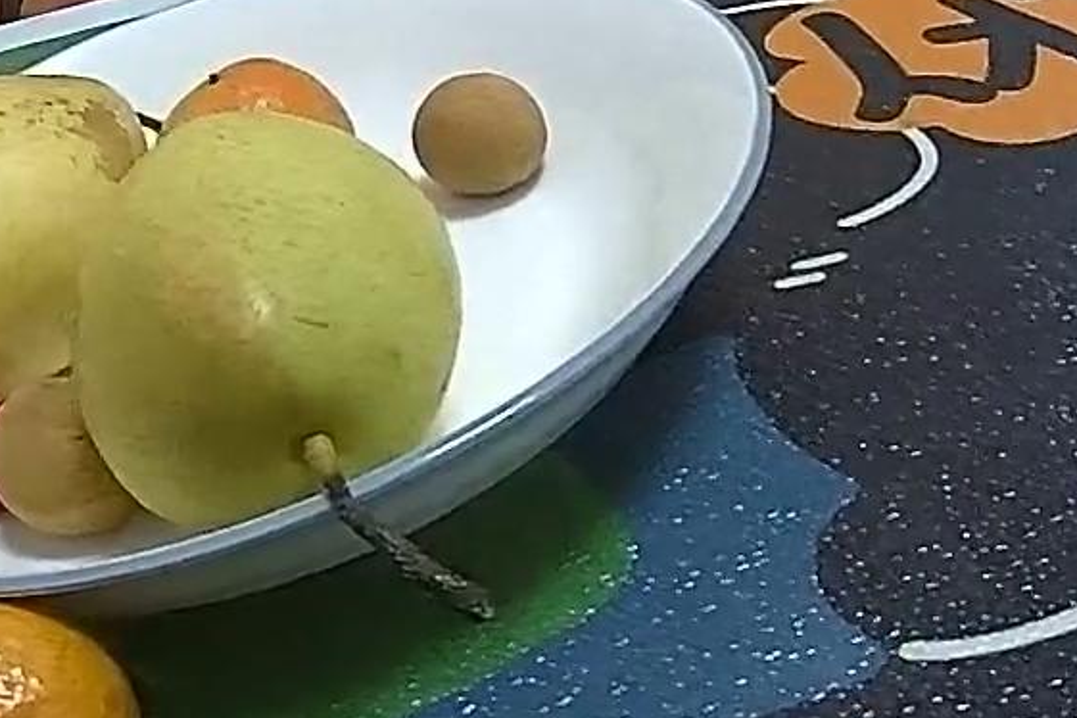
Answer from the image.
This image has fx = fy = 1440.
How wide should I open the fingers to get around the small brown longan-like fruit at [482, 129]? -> About 1.1 inches, judging by the image.
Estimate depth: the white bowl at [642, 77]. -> It's about 10.6 inches away.
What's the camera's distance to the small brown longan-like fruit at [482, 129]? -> I'd estimate 11.2 inches.
